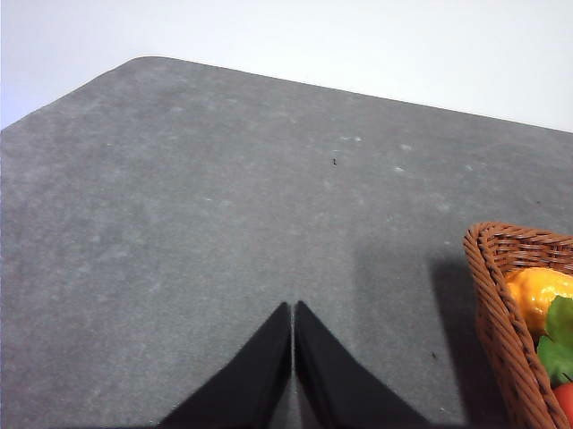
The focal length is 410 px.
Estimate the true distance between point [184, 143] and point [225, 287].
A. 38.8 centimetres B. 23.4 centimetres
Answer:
B. 23.4 centimetres
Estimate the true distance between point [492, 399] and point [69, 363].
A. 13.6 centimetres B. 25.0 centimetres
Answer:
B. 25.0 centimetres
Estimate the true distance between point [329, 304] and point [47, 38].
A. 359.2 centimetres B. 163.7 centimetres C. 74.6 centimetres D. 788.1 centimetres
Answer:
C. 74.6 centimetres
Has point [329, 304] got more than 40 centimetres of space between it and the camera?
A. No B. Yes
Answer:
A. No
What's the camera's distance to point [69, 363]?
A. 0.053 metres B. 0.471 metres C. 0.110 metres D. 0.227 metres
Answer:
D. 0.227 metres
